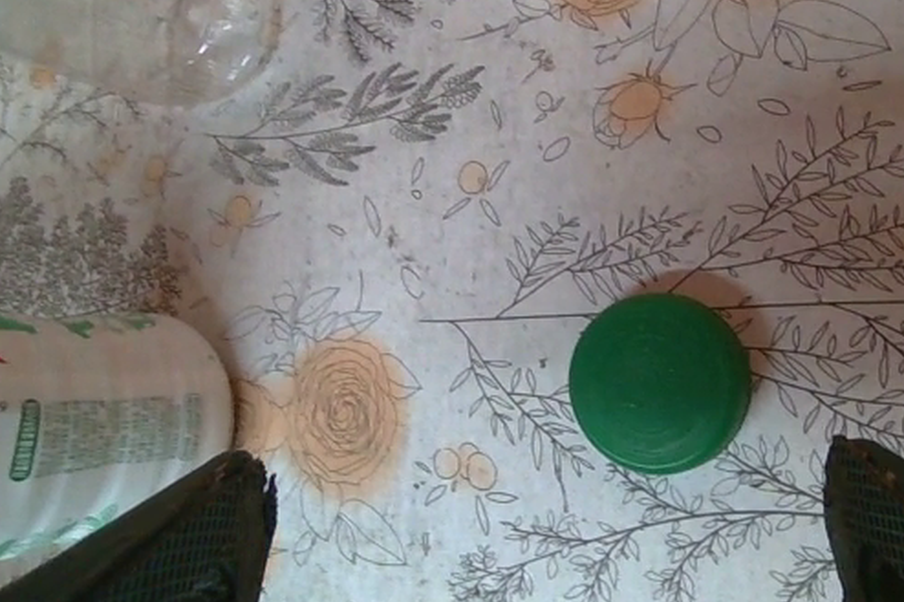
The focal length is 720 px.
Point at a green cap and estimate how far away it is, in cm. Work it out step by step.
Location: (661, 381)
Opposite edges: (570, 384), (749, 384)
Span in pixels = 749 - 570 = 179 px
Physical span ≈ 3.9 cm
Distance from the camera = focal length · physical span / span in pixels = 720 · 3.9 / 179 = 15.7 cm
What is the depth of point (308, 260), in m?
0.217
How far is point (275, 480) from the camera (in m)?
0.211
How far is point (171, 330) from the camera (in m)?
0.217
